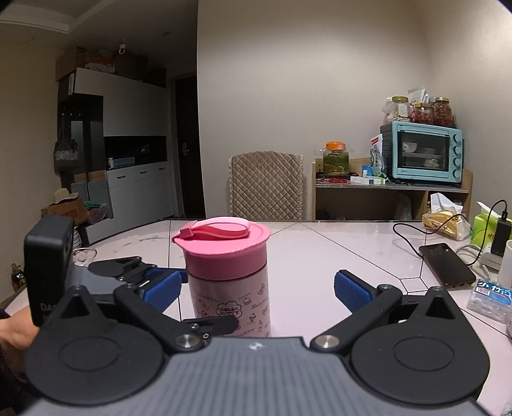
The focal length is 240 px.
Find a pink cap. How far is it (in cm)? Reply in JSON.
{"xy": [221, 247], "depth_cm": 19.9}
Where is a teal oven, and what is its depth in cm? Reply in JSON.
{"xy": [416, 152], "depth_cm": 98.3}
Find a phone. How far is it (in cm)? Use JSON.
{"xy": [447, 266], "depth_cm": 33.2}
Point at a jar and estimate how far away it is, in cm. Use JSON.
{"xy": [335, 153], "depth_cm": 120.0}
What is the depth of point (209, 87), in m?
1.410
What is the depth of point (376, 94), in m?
1.178
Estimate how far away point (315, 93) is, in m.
1.275
